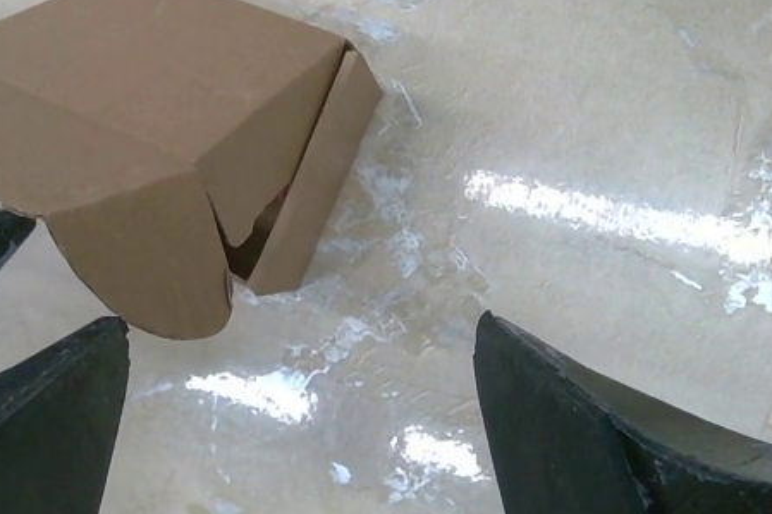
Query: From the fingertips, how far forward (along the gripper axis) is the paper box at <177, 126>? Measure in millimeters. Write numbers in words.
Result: Seventy millimetres.
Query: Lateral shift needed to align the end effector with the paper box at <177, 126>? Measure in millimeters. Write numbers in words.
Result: Left: thirty-five millimetres.
